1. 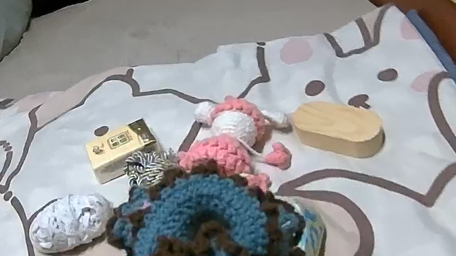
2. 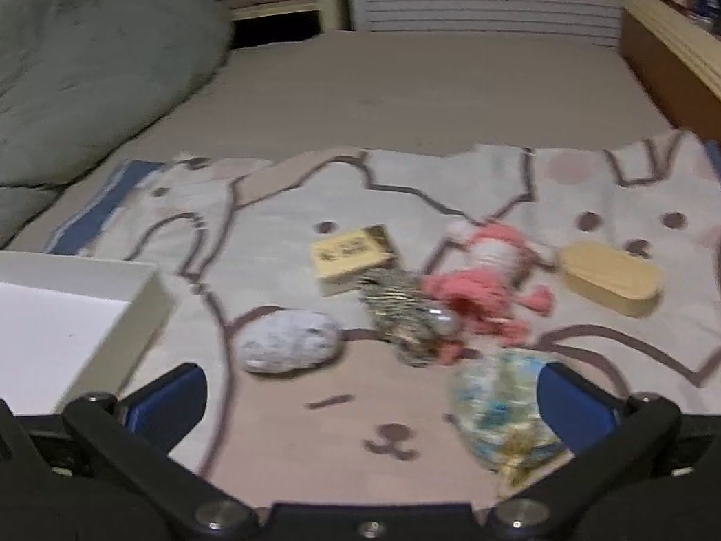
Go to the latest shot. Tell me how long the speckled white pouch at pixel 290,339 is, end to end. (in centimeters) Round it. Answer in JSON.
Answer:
{"result_cm": 8}
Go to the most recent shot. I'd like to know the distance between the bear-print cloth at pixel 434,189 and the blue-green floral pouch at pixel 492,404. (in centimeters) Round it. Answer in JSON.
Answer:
{"result_cm": 30}
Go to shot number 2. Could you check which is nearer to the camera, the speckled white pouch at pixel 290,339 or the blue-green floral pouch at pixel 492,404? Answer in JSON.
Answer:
{"result": "blue-green floral pouch"}
